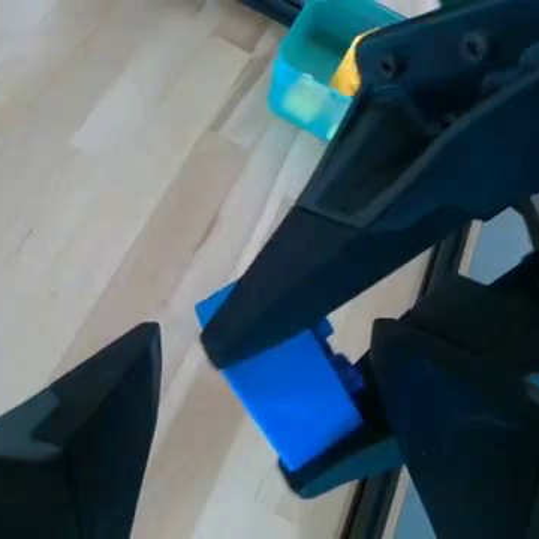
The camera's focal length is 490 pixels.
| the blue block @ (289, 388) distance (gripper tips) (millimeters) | 14 |
